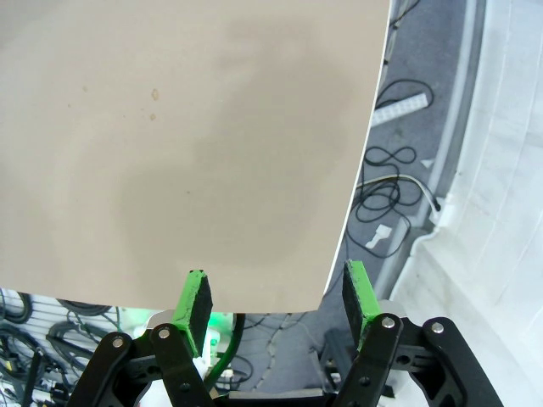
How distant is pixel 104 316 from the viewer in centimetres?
56.1

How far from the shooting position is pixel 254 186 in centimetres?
33.0

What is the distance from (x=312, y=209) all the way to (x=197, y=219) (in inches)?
5.21

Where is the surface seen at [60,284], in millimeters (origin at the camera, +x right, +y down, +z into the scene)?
(-299, 106, 354)

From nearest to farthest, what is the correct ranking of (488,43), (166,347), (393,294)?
(166,347) < (488,43) < (393,294)

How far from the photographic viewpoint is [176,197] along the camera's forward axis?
1.059 feet

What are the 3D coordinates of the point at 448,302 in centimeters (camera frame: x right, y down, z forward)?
(82.9, 43.7, 123.8)

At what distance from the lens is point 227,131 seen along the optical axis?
0.299 m

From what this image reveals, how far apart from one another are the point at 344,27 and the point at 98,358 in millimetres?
320

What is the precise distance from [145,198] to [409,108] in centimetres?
130.6

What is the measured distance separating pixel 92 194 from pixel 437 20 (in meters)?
1.474

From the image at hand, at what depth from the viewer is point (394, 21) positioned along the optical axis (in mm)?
1063

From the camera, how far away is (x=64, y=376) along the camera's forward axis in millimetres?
627

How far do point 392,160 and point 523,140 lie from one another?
645mm

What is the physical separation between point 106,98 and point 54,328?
23.93 inches

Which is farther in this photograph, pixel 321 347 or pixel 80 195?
pixel 321 347

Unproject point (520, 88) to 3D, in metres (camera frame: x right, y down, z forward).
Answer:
(1.009, -0.491, 0.883)

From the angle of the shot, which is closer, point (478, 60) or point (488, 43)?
point (488, 43)

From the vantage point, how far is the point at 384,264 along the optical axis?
5.489 feet

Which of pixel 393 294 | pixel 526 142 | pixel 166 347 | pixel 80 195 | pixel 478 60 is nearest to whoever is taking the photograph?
pixel 166 347

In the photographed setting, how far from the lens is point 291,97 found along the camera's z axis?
0.292 metres

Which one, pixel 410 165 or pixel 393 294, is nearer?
pixel 410 165

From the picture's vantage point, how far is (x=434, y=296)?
1.342 m
